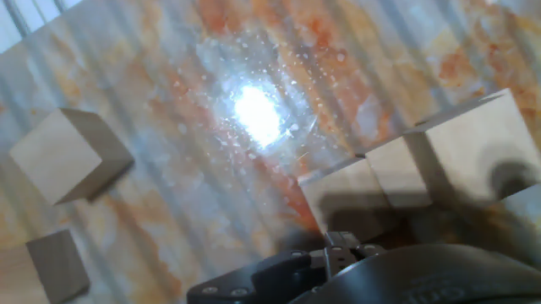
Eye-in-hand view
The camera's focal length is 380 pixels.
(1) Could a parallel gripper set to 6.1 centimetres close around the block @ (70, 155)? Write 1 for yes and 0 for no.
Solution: 0
